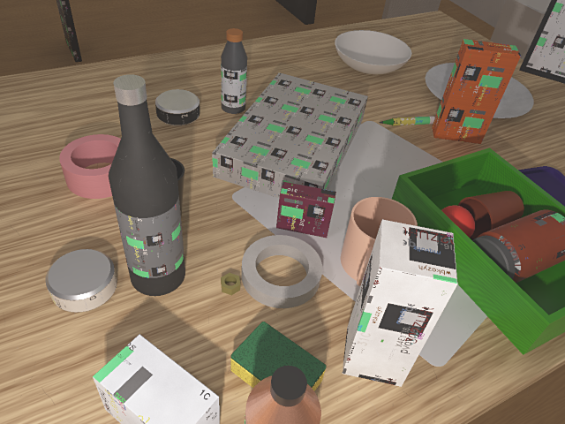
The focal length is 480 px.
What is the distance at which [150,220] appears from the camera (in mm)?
558

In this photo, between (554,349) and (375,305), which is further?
(554,349)

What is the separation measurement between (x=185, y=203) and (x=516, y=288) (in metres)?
0.502

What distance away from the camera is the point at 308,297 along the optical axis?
0.666 m

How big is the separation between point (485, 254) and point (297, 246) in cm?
26.0

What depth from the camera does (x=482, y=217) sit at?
80.4 cm

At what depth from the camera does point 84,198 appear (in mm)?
780

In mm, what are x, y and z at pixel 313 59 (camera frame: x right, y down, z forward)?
(77, -375, 1191)

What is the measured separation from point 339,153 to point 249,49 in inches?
20.14

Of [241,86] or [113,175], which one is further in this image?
[241,86]

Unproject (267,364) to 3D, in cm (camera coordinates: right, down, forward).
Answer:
(-1.7, 17.6, 56.0)

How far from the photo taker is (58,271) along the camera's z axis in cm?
63.0

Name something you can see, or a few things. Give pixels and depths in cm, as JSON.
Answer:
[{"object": "jar", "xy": [526, 244], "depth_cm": 67.2}, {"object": "bottle", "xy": [233, 73], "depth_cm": 92.8}, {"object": "sponge", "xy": [273, 355], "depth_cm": 56.9}]

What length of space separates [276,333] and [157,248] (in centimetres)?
17.9

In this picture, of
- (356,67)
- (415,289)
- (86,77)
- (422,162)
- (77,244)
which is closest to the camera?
(415,289)

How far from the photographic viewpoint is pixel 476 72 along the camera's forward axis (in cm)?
88.4

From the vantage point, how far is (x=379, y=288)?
47.5 centimetres

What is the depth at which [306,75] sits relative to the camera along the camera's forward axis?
1131 millimetres
